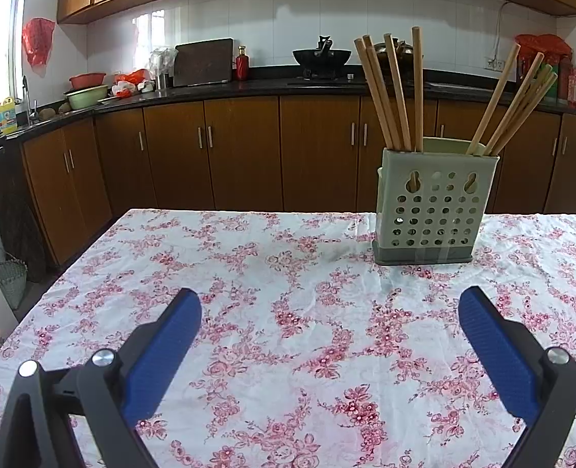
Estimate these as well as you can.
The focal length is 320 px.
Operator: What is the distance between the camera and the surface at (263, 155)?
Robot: Seen from the camera, the surface at (263, 155) lies at a depth of 150 centimetres.
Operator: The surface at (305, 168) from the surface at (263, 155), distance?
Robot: The surface at (305, 168) and the surface at (263, 155) are 21 centimetres apart.
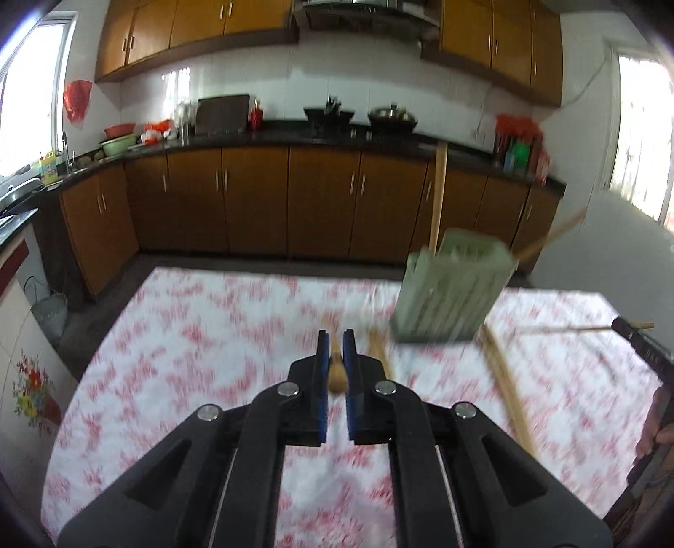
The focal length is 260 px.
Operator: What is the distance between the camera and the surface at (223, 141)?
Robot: Seen from the camera, the surface at (223, 141) lies at a depth of 119 centimetres.
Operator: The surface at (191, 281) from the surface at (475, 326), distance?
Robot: The surface at (191, 281) and the surface at (475, 326) are 45 centimetres apart.
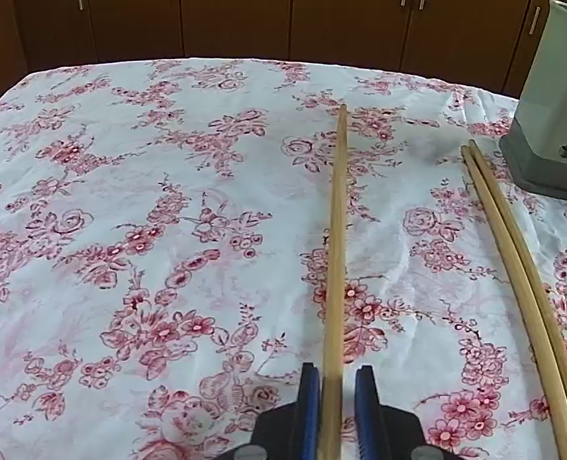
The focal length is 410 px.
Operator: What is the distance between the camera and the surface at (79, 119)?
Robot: Seen from the camera, the surface at (79, 119) lies at a depth of 25 centimetres.
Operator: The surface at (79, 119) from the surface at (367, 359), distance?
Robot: The surface at (79, 119) and the surface at (367, 359) are 24 centimetres apart.
